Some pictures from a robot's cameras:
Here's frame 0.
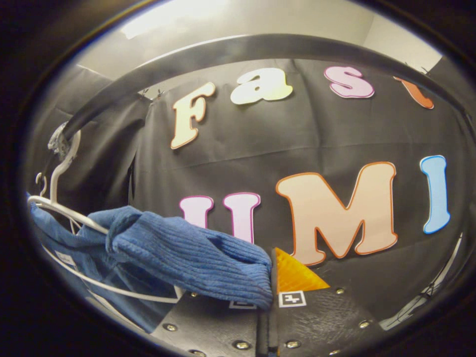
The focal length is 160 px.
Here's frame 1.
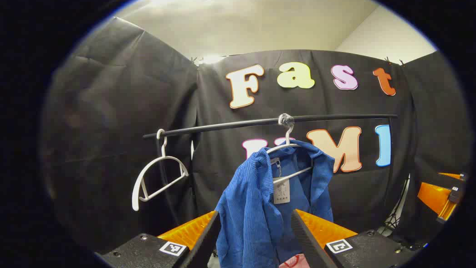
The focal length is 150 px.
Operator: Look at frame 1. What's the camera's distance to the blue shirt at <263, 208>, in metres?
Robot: 0.274
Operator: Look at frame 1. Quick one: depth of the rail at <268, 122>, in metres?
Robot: 0.373
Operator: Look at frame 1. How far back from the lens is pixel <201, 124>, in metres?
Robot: 0.976
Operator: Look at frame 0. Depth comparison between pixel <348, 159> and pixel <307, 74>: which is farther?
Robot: pixel <307, 74>
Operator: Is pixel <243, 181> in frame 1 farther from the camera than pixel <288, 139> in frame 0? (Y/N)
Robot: N
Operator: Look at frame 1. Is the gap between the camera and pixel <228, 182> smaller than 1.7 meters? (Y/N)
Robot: Y
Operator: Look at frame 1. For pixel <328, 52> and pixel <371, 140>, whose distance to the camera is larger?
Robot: pixel <328, 52>
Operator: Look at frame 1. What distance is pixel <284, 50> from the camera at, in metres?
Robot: 0.935
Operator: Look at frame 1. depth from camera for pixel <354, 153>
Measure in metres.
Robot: 0.640
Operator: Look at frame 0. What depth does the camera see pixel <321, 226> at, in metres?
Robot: 0.408
